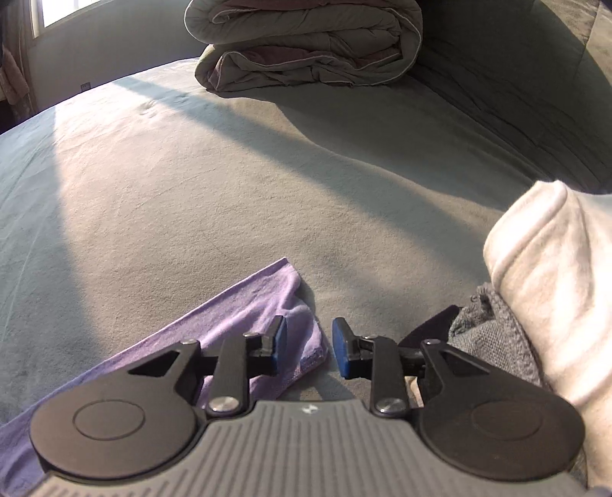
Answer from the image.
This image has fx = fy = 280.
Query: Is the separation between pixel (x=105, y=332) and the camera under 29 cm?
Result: yes
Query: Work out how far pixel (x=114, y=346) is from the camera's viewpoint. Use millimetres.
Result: 164 mm
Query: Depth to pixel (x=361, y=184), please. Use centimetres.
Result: 28.2 cm
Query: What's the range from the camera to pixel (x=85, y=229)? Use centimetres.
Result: 23.6 cm
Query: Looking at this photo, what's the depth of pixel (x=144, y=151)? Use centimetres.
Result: 33.3 cm
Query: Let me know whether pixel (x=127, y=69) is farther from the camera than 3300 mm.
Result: no
